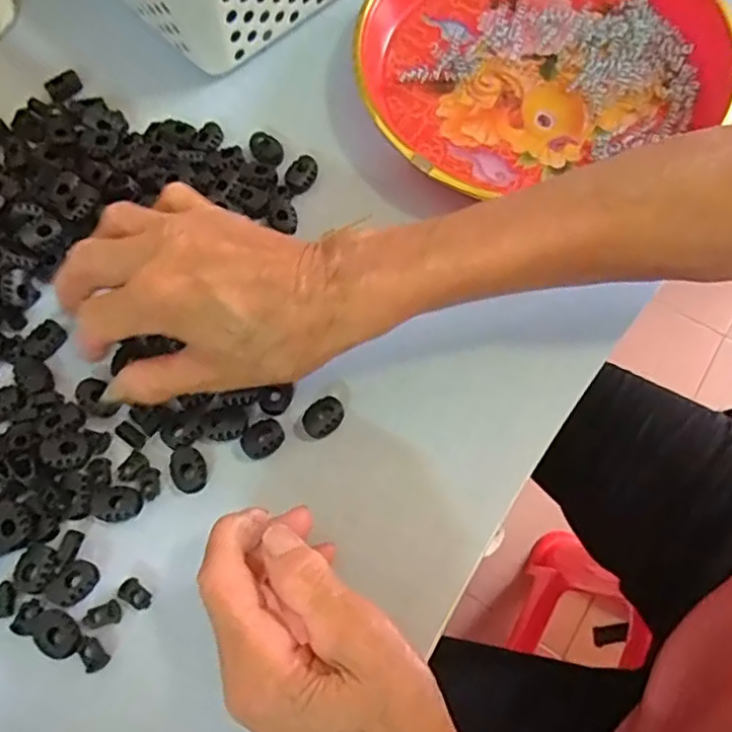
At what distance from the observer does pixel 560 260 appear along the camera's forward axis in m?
0.273

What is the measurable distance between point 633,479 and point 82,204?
0.423m

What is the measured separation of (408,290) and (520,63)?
224 mm

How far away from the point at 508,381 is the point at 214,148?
0.720ft

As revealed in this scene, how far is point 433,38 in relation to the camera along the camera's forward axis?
410mm

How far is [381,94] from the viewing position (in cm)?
39.8

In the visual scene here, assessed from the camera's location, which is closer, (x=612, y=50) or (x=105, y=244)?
(x=105, y=244)

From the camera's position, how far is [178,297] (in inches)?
10.07

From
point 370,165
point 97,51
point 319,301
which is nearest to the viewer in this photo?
point 319,301

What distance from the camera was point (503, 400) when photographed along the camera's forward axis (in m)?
0.345

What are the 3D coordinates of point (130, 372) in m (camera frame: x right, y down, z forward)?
(-0.107, 0.003, 0.292)

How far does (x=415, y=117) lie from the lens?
1.286 ft

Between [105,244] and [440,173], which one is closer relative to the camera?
[105,244]

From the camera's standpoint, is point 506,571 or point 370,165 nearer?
point 370,165

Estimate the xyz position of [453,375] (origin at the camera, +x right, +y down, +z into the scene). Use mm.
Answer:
(47, 5, 347)

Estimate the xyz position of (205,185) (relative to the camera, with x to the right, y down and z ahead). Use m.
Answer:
(-0.093, -0.105, 0.372)

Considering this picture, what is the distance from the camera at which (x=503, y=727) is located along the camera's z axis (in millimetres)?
454

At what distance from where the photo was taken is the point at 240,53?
0.400m

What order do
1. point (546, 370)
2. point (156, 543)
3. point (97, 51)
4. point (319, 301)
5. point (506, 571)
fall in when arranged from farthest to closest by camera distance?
1. point (506, 571)
2. point (97, 51)
3. point (546, 370)
4. point (156, 543)
5. point (319, 301)

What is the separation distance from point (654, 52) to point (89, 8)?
0.366 metres

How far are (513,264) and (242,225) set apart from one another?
120 mm

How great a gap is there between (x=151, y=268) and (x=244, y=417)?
0.309ft

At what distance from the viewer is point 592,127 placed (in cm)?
38.3
